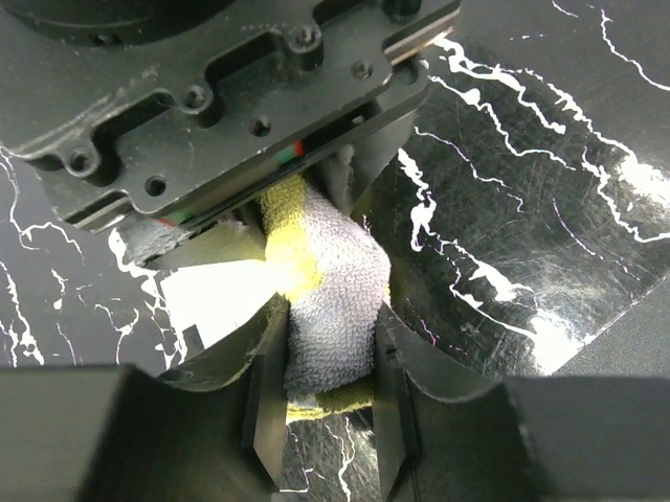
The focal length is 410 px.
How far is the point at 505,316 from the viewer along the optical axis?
0.519 ft

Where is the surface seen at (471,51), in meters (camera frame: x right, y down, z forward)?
(0.060, -0.091, 0.181)

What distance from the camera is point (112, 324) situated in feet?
0.740

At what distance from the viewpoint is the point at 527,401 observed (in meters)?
0.038

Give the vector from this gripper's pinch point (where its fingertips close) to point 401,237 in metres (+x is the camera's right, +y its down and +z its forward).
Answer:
(0.030, -0.027, 0.028)

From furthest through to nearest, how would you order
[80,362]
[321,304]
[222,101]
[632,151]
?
[80,362] > [632,151] > [321,304] > [222,101]

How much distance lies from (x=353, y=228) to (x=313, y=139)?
0.184 feet

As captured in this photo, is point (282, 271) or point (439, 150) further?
point (439, 150)

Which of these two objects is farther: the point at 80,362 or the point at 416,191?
the point at 80,362

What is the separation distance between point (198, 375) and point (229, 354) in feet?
0.050

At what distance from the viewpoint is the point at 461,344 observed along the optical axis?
0.162m

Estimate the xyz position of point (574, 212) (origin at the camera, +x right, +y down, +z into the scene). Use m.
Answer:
(0.091, -0.016, 0.156)

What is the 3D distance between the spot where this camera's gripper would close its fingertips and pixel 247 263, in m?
0.068

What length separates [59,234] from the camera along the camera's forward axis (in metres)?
0.253

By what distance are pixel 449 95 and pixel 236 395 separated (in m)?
0.161

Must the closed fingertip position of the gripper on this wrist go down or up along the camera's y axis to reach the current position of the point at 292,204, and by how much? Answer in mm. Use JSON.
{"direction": "up", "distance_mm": 35}

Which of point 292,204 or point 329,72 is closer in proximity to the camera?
point 329,72

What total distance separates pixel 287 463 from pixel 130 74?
0.166 m

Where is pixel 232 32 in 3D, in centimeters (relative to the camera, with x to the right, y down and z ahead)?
(-1.7, -3.6, 6.6)

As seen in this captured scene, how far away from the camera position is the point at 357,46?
0.072 m

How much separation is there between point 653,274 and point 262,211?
0.139 meters

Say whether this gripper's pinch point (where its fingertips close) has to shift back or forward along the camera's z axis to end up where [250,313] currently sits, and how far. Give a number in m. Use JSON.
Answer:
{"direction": "forward", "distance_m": 0.046}

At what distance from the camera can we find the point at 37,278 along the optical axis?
25.3cm

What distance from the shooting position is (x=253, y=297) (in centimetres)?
19.6

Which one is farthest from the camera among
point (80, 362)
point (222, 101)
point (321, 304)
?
point (80, 362)

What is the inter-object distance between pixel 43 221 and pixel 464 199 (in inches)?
10.18

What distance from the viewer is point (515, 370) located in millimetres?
154
